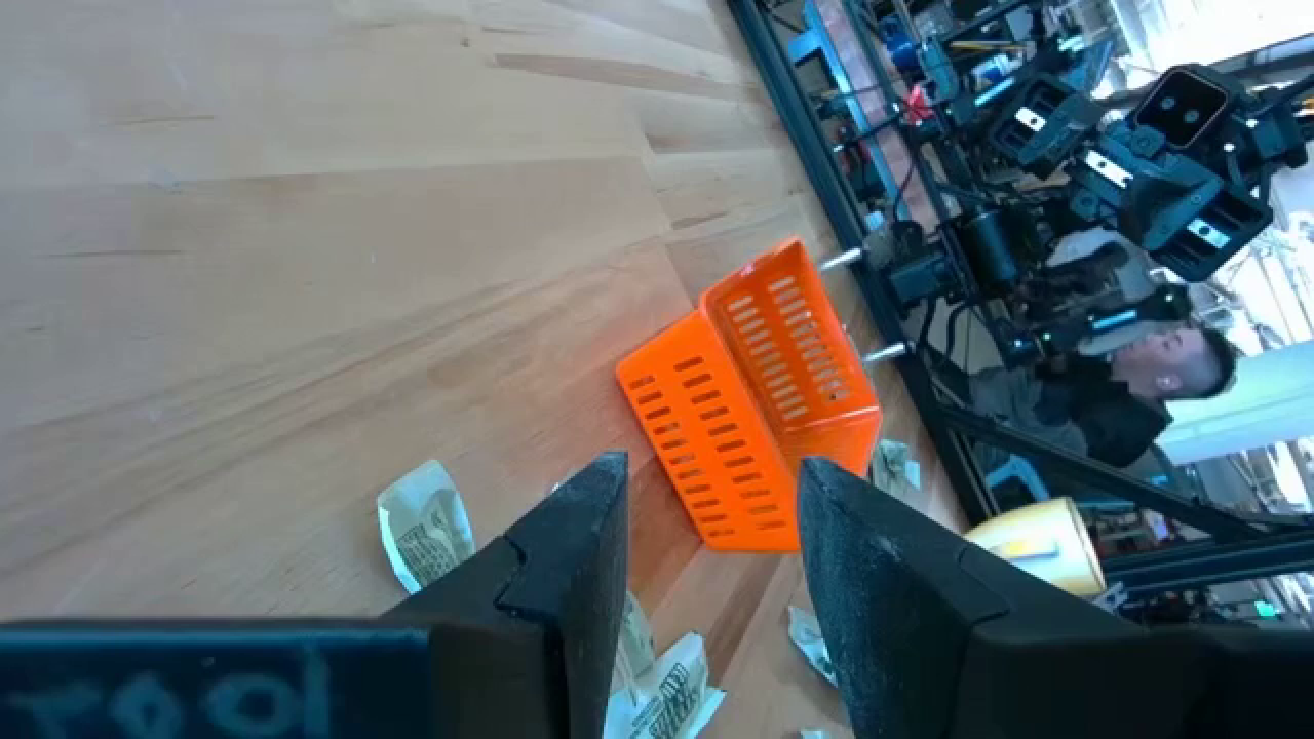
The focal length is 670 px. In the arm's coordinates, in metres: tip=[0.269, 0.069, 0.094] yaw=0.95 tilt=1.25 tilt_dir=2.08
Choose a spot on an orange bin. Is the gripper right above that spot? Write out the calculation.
Orange bin: at (713, 407)
Spot straight below the gripper: (362, 621)
Gap right in the picture ≈ 0.087 m
Gap up in the picture ≈ 0.094 m
Picture right, in the arm's axes = (cos(yaw), sin(yaw)) = (cos(0.95), sin(0.95)) = (0.582, 0.813)
Picture up, in the arm's axes = (-sin(yaw), cos(yaw)) = (-0.813, 0.582)
Move = gap right × picture right + gap up × picture up = 0.087 × (0.582, 0.813) + 0.094 × (-0.813, 0.582) = (-0.026, 0.125) m
New position = tip + move = (0.269, 0.069) + (-0.026, 0.125) = (0.243, 0.194) m
Distance to move = √((-0.026)² + 0.125²) = 0.128 m
Lined up (within 0.02 m)? 0.128 ≥ 0.02, so no
